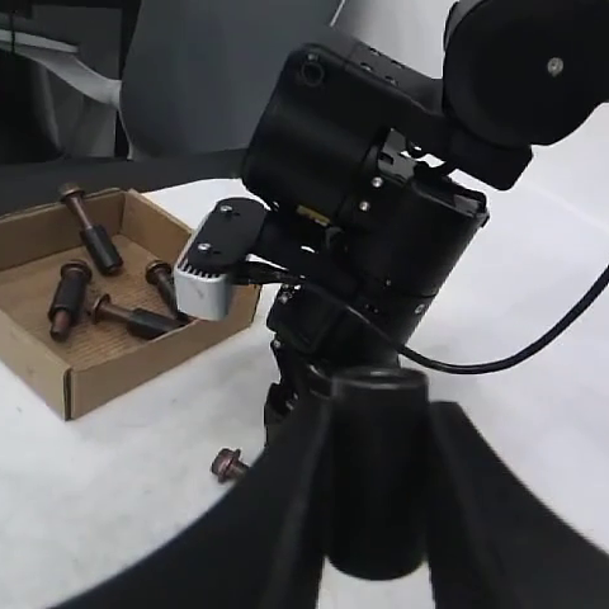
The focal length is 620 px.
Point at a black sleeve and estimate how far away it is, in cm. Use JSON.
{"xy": [373, 509], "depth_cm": 10.3}
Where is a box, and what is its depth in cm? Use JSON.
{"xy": [41, 362], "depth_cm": 35.0}
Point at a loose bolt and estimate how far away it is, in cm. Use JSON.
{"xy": [229, 466], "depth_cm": 34.9}
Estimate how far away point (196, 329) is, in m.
0.416
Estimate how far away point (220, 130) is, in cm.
104.7
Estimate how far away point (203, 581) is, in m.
0.062
